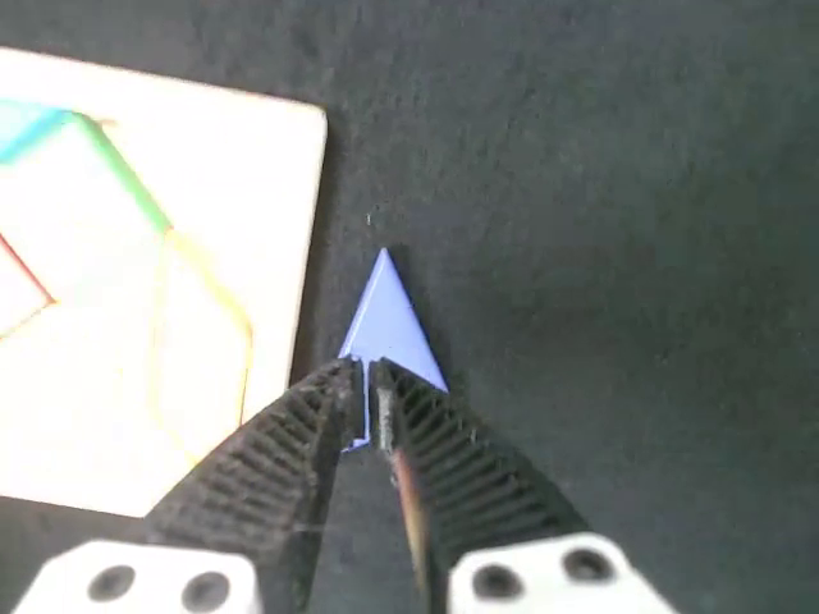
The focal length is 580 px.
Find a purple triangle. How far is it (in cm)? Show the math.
Pixel: (384, 320)
Edges: (339, 351), (416, 318)
Size in the image = sqrt((416 - 339)^2 + (351 - 318)^2) = 84 px
Real size ≈ 2.5 cm
Distance = focal length * real size / size in the image = 580 * 2.5 / 84 = 17.3 cm
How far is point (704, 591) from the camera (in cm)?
18.6
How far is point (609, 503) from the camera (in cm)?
17.8
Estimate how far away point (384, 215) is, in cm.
15.9
